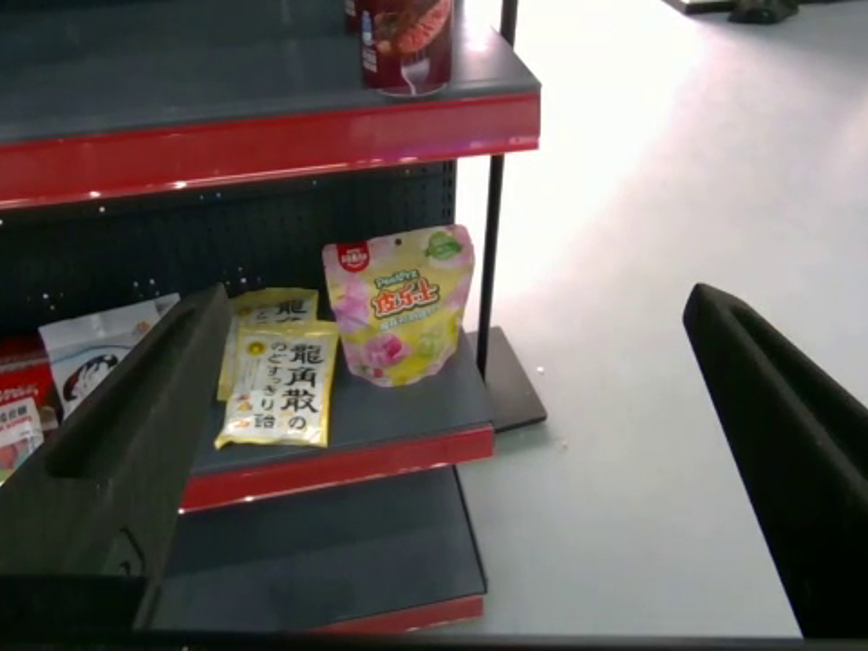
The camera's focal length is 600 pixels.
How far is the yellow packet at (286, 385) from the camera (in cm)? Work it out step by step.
Actual size ≈ 11.9 cm
Edge pixels: (235, 381), (329, 390)
Apparent size = √((329 - 235)² + (390 - 381)²) = 94 px
Depth = focal length · actual size / apparent size = 600 · 11.9 / 94 = 76.0 cm
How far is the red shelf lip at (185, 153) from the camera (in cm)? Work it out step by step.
Actual size ≈ 4.1 cm
Edge pixels: (182, 126), (189, 189)
Apparent size = √((189 - 182)² + (189 - 126)²) = 63 px
Depth = focal length · actual size / apparent size = 600 · 4.1 / 63 = 39.0 cm
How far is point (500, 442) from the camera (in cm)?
148.3
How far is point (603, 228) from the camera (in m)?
2.09
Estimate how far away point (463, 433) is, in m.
0.75
